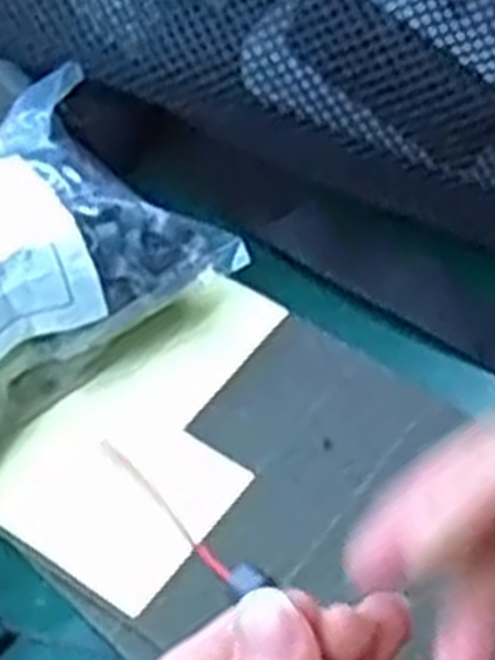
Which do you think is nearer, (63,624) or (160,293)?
(63,624)

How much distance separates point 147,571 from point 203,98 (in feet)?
0.567

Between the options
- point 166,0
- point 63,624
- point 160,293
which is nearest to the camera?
point 63,624

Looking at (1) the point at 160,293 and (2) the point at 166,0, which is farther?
(2) the point at 166,0

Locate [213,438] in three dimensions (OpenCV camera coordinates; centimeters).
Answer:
(-1.1, 3.5, 40.1)

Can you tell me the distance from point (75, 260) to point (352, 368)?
0.323 feet

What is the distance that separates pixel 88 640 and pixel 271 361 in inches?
4.50

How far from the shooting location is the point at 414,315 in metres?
0.427

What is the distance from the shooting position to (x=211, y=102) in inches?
17.61

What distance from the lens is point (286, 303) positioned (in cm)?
43.1

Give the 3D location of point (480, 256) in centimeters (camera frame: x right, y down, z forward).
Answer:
(8.1, -2.5, 42.9)

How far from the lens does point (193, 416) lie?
0.404m

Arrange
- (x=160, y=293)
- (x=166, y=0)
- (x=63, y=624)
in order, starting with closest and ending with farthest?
(x=63, y=624)
(x=160, y=293)
(x=166, y=0)

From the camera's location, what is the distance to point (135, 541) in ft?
1.243

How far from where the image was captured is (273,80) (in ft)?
1.436

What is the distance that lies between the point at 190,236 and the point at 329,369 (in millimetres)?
64

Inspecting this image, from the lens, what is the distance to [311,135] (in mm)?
439

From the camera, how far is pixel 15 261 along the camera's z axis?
1.257 feet

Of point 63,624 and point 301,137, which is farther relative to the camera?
point 301,137

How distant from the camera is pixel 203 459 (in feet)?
1.294

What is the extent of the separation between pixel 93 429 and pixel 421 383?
109mm

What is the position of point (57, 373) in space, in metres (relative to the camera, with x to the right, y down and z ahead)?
(-0.063, 0.015, 0.407)

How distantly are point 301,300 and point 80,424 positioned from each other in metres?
0.089
